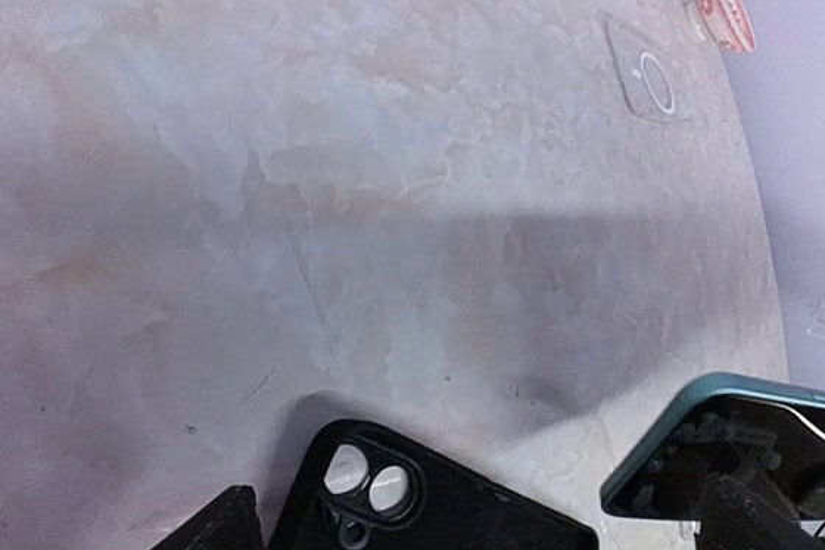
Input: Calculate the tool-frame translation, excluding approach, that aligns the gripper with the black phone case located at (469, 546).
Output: Left 0.3 centimetres / down 7.9 centimetres.
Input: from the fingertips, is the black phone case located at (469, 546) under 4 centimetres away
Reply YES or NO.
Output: NO.
